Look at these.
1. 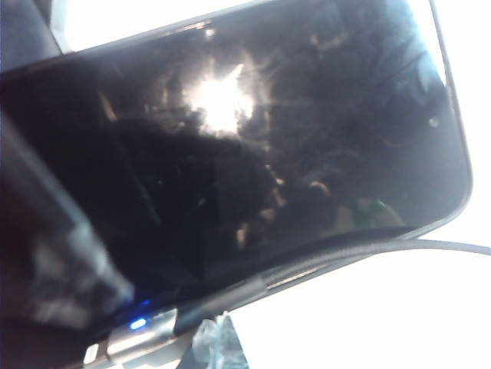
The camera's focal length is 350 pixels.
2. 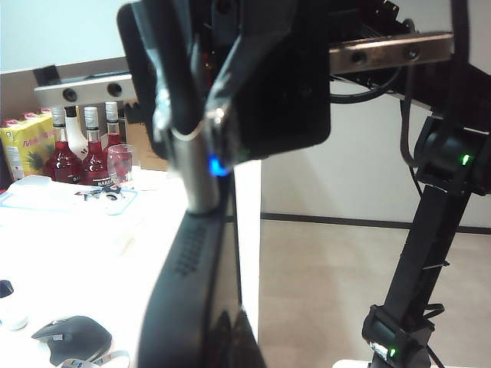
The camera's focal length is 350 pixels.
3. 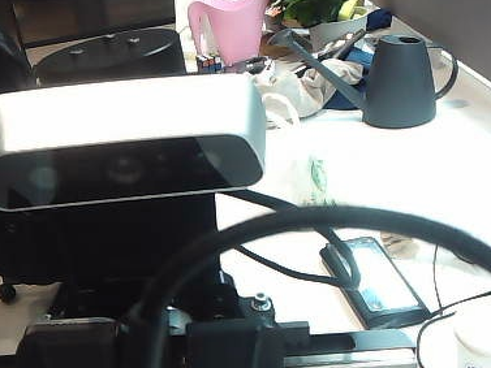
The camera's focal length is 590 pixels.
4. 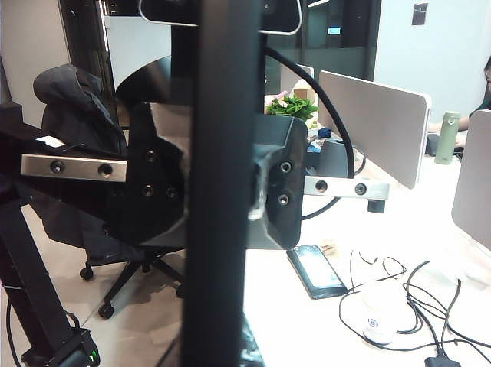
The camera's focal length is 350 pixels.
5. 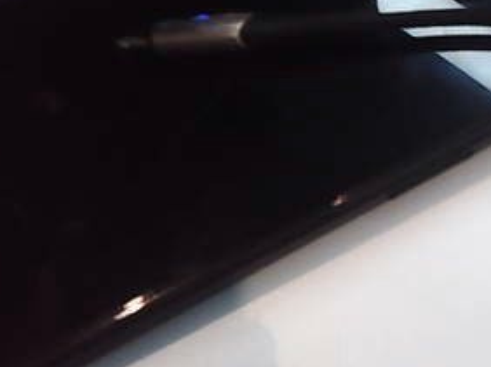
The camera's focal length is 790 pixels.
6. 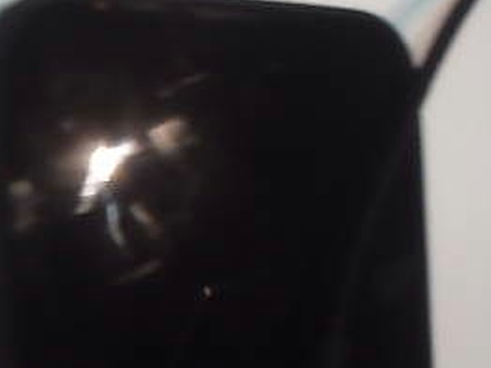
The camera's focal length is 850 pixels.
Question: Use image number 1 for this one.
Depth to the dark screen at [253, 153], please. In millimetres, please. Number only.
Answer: 127

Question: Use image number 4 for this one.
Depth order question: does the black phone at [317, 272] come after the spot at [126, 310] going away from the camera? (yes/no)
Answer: no

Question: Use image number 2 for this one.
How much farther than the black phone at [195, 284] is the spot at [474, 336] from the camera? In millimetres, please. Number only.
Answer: 1551

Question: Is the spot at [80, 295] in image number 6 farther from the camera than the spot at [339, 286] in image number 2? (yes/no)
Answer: no

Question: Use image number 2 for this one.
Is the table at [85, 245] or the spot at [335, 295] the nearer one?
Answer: table at [85, 245]

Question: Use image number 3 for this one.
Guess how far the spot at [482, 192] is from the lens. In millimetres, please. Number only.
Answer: 1021

